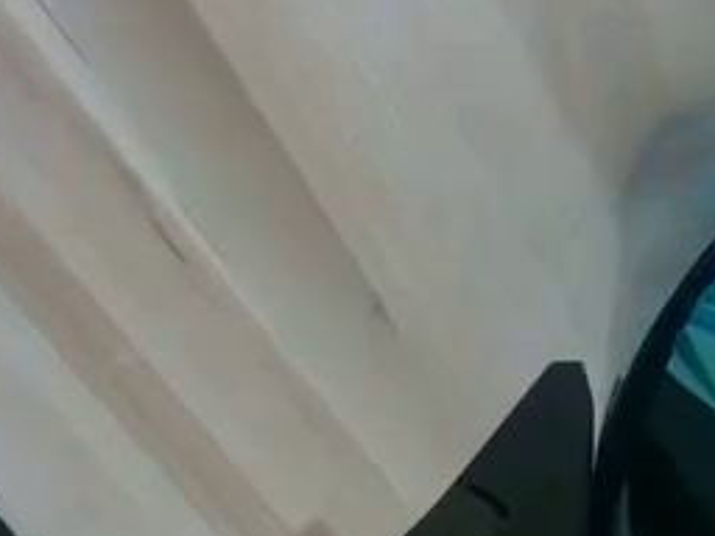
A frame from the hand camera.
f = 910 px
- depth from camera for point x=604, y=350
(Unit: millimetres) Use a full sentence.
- The depth of point x=604, y=350 is 249 millimetres.
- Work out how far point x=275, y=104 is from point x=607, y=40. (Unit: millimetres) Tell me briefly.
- Straight-line distance, point x=275, y=104 to point x=607, y=40: 91 millimetres.
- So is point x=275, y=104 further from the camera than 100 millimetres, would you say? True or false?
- True.
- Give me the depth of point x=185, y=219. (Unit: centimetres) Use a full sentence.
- The z-distance from the camera to point x=185, y=219 is 32.3 centimetres.
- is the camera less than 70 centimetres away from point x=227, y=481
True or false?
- True.
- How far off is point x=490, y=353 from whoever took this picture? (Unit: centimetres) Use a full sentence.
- The distance between the lens and point x=490, y=353 is 26.0 centimetres.
